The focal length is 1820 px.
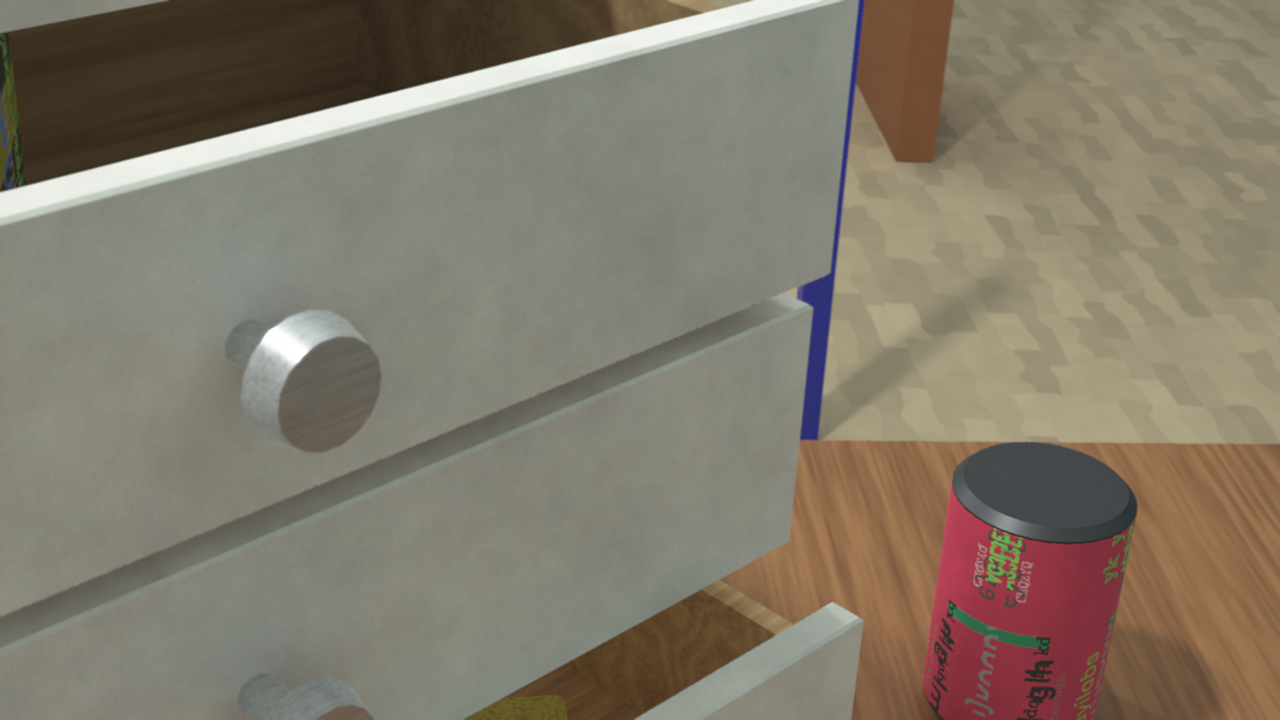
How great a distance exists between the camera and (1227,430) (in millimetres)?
2364

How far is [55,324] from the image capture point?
329mm

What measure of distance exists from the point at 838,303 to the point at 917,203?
428 millimetres

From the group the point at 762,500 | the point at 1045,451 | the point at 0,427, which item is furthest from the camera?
the point at 1045,451

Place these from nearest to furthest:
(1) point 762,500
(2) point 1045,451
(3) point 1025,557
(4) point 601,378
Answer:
(4) point 601,378
(1) point 762,500
(3) point 1025,557
(2) point 1045,451

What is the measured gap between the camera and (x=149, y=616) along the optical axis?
0.376 m

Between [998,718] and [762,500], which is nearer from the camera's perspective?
[762,500]

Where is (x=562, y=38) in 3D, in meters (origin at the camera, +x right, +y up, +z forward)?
(-0.023, 0.094, 0.533)

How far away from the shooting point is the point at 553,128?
401 millimetres

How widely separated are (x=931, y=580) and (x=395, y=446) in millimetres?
507

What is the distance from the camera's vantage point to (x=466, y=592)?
17.53 inches

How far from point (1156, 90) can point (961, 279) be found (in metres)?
1.065

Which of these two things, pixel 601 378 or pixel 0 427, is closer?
pixel 0 427

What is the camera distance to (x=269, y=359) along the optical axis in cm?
33.7

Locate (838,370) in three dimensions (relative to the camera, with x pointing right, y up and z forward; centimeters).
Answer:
(26.8, -1.4, 246.2)

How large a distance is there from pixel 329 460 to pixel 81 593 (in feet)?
0.188

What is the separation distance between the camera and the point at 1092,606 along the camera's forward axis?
723 millimetres

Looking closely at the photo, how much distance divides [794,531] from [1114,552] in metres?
0.212

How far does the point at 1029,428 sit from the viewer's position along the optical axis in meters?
2.345

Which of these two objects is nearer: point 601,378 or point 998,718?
point 601,378

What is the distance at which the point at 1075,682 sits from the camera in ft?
2.426

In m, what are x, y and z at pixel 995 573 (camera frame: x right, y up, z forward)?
(0.140, -0.084, 0.719)

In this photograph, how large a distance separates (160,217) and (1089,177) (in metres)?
2.948
